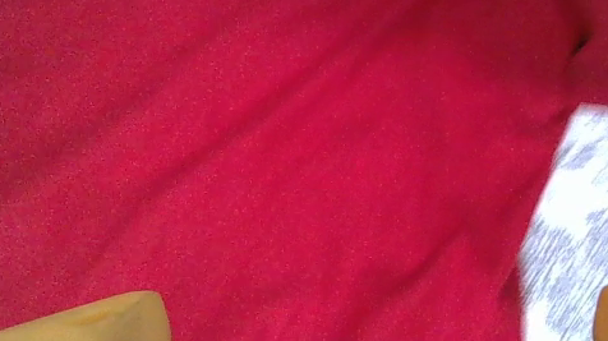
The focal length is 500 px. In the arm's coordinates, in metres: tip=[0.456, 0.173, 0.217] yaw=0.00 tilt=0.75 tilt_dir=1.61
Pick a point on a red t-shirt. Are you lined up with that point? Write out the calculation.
Red t-shirt: pixel (271, 96)
Spot straight below the gripper: (390, 291)
Offset right in the picture ≈ -0.071 m
Offset up in the picture ≈ 0.115 m
Picture right, in the arm's axes = (cos(yaw), sin(yaw)) = (cos(0.00), sin(0.00)) = (1.000, 0.000)
Picture up, in the arm's axes = (-sin(yaw), cos(yaw)) = (0.000, 1.000)
Move = offset right × picture right + offset up × picture up = -0.071 × (1.000, 0.000) + 0.115 × (0.000, 1.000) = (-0.071, 0.115) m
New position = tip + move = (0.456, 0.173) + (-0.071, 0.115) = (0.385, 0.288) m
Distance to move = √((-0.071)² + 0.115²) = 0.135 m
Lined up (within 0.02 m)? 0.135 ≥ 0.02, so no
